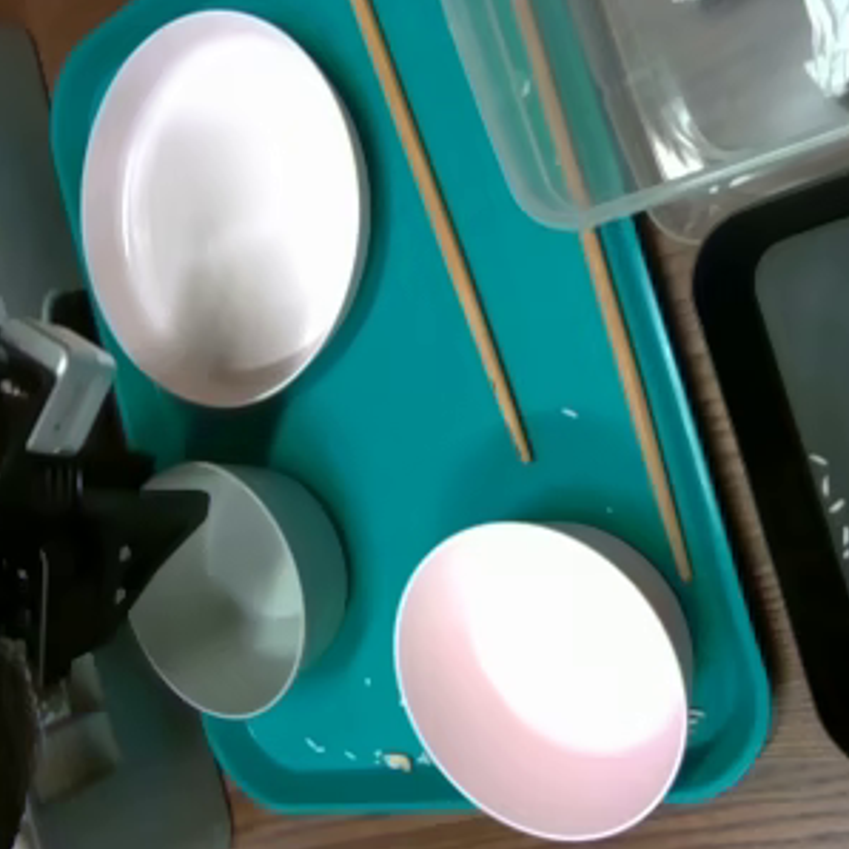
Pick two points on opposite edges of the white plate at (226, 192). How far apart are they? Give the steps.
True size ≈ 18.3 cm
Edges: (225, 12), (225, 405)
Size in the image = 405 − 12 = 393 px
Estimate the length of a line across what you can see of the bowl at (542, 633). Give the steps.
True size ≈ 11.3 cm
Edges: (401, 674), (689, 688)
Size in the image = √((689 − 401)² + (688 − 674)²) = 288 px
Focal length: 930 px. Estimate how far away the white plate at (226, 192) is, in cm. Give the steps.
Depth = focal length × true size / size in the image = 930 × 18.3 / 393 = 43.3 cm
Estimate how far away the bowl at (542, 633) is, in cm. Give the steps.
Depth = focal length × true size / size in the image = 930 × 11.3 / 288 = 36.5 cm
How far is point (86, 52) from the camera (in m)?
0.49
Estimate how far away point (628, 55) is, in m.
0.34
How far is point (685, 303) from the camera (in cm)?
34.3
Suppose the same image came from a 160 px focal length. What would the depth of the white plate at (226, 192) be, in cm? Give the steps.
Depth = focal length × true size / size in the image = 160 × 18.3 / 393 = 7.5 cm
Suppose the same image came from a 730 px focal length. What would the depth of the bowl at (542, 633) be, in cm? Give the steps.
Depth = focal length × true size / size in the image = 730 × 11.3 / 288 = 28.6 cm
